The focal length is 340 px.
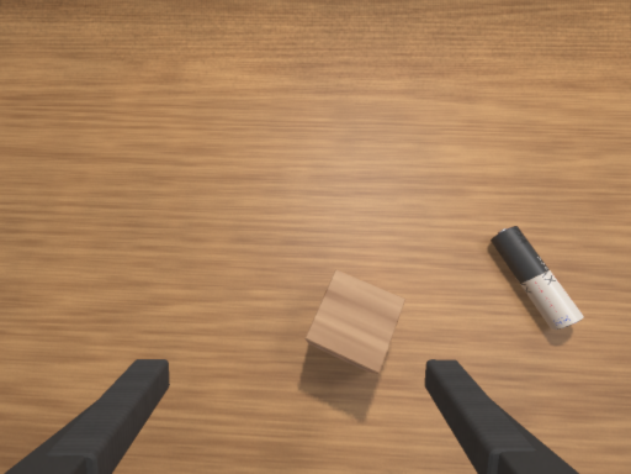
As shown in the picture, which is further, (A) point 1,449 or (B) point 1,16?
(B) point 1,16

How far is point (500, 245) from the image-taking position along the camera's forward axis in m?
0.17

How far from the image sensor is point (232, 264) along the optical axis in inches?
7.00

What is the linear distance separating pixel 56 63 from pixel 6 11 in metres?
0.08

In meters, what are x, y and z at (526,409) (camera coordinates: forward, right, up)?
(0.149, 0.094, -0.077)

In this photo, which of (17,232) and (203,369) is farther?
(17,232)

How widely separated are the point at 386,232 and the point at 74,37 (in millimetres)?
264

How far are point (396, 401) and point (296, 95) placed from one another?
0.610 feet

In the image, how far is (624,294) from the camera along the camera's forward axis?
167 millimetres

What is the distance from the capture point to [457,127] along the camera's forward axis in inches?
8.10

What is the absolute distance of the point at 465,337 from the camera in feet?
0.53

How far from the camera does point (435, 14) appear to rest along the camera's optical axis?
24.2 centimetres

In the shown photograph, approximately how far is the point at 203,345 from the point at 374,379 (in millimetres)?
83

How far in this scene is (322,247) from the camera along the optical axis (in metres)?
0.18

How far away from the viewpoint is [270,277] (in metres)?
0.17

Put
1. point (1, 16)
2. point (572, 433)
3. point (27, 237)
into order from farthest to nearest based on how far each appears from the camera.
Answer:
point (1, 16)
point (27, 237)
point (572, 433)

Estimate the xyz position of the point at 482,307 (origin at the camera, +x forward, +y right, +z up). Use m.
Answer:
(0.166, 0.083, -0.035)
